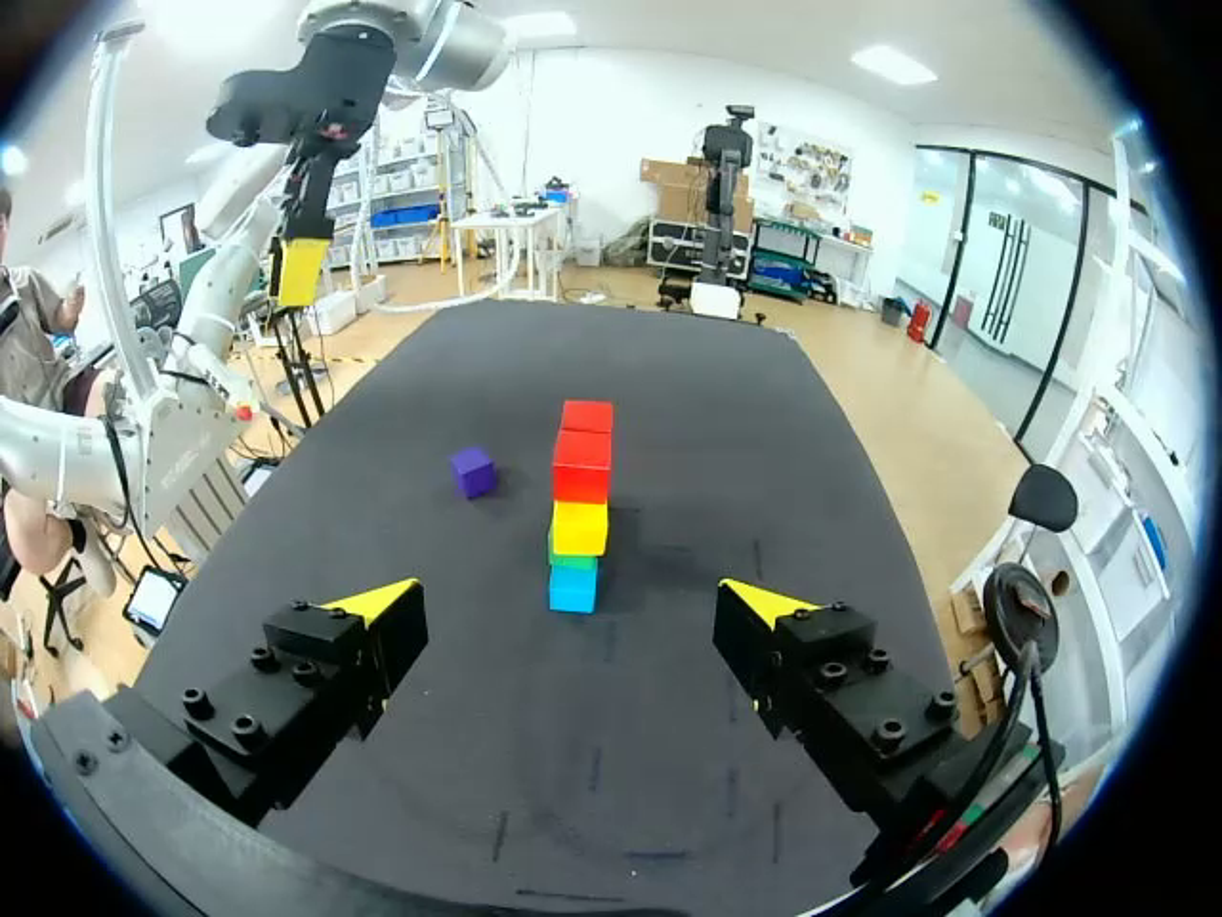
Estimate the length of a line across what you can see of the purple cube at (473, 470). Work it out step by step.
Real size ~ 4.2 cm
Endpoints: (467, 450), (482, 495)
Apparent size = sqrt((482 - 467)**2 + (495 - 450)**2) = 47 px
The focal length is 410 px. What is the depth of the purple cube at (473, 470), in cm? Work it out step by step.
Distance = focal length * real size / apparent size = 410 * 4.2 / 47 = 36.6 cm
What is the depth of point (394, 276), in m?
3.573
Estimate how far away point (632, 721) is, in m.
0.203
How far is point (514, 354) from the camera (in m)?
0.562
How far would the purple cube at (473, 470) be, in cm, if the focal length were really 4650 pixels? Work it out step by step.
Distance = focal length * real size / apparent size = 4650 * 4.2 / 47 = 415.5 cm
